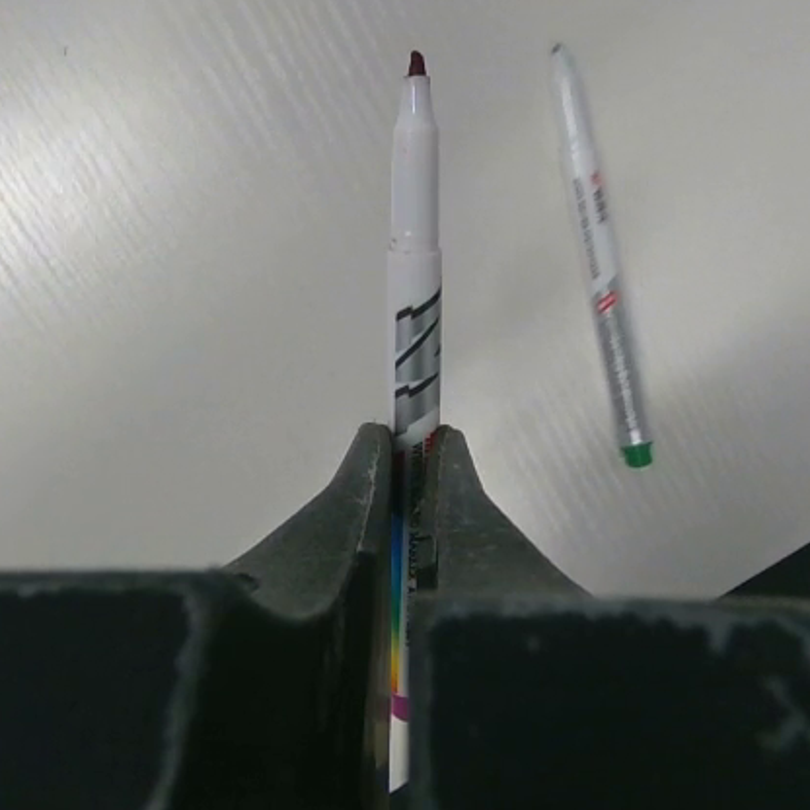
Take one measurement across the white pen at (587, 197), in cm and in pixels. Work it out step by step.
True span ≈ 13.0 cm
Edges: (557, 46), (642, 466)
Span in the image = √((642 − 557)² + (466 − 46)²) = 429 px
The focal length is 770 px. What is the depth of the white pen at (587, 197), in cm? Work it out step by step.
Depth = focal length × true span ÷ span in the image = 770 × 13.0 ÷ 429 = 23.3 cm
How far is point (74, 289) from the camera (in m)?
0.22
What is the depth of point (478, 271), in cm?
23.2
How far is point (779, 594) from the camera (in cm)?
25.9
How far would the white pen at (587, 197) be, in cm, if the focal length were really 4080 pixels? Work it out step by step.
Depth = focal length × true span ÷ span in the image = 4080 × 13.0 ÷ 429 = 123.6 cm
